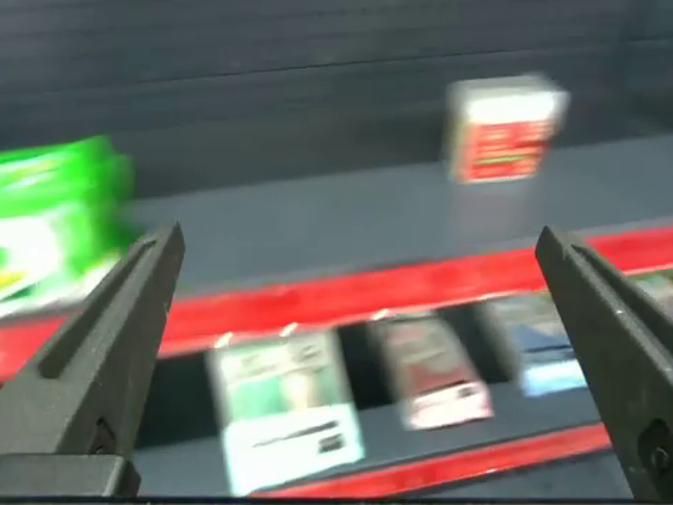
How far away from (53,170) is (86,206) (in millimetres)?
34

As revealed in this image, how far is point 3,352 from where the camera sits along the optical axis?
35.0 centimetres

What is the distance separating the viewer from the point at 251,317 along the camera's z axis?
366 millimetres

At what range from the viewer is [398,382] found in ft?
2.44

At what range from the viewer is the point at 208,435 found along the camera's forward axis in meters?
0.71

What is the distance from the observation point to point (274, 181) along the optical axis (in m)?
0.48

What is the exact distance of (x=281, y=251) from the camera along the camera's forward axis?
396mm

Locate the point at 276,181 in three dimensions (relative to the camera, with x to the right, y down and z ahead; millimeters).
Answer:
(-63, -73, 483)

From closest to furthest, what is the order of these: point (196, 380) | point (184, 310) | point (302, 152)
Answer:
point (184, 310)
point (302, 152)
point (196, 380)

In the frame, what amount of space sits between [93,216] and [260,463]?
1.554 feet

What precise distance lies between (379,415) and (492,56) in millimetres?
540

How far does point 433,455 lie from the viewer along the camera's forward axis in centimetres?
67.5

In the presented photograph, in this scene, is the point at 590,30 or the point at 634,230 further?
the point at 590,30

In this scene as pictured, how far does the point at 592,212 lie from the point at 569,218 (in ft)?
0.07

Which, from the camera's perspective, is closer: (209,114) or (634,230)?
(634,230)

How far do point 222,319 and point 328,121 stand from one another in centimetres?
31.6

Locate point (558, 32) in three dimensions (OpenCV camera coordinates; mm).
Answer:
(284, -281, 599)

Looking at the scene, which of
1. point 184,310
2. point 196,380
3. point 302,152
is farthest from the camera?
point 196,380

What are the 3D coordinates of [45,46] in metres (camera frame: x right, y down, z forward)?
(-0.326, -0.230, 0.511)

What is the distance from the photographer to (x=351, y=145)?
531 millimetres

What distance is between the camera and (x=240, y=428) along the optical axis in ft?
2.15

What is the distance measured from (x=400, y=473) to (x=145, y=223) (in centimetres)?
50.1

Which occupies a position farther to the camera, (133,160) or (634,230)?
(133,160)
